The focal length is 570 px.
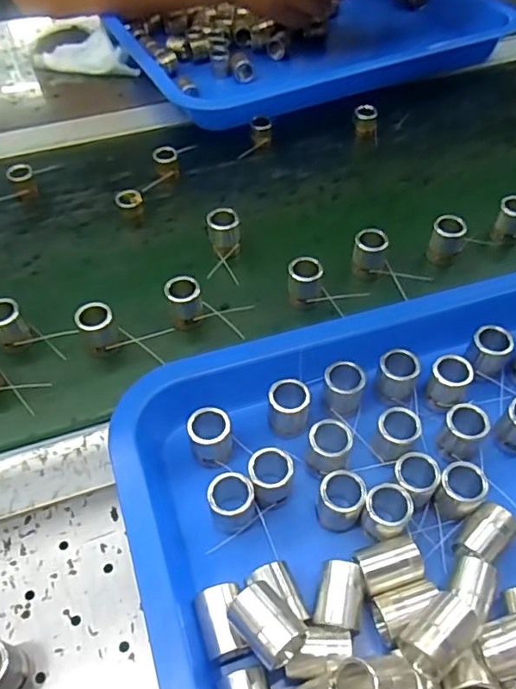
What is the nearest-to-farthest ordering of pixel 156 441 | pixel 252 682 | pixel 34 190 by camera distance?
pixel 252 682
pixel 156 441
pixel 34 190

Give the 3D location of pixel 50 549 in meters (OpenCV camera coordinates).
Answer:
(-0.109, 0.108, 0.294)

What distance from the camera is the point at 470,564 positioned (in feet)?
0.873

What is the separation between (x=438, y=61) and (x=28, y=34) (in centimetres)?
44.7

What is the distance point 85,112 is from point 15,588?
0.443m

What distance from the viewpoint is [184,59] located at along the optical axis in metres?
0.603

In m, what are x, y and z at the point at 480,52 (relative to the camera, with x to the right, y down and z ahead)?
(0.229, -0.299, 0.600)

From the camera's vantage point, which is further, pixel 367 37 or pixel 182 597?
pixel 367 37

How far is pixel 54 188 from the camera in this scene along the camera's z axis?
1.624 feet

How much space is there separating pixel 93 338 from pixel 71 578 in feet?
0.494

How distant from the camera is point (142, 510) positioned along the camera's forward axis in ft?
0.892

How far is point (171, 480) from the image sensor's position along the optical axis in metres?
0.310

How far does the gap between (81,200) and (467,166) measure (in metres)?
0.332

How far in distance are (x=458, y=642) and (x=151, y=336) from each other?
255 mm

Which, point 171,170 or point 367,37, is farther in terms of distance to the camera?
point 367,37

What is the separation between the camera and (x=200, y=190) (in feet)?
1.609

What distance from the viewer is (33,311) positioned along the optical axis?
400 mm

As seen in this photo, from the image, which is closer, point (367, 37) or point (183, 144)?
point (183, 144)

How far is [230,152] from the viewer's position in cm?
52.4

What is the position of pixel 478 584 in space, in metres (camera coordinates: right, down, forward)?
(0.105, 0.114, 0.259)

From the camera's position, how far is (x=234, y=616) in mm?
240

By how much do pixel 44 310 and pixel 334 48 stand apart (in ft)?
1.460

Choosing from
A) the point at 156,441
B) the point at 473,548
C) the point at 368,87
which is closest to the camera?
the point at 473,548
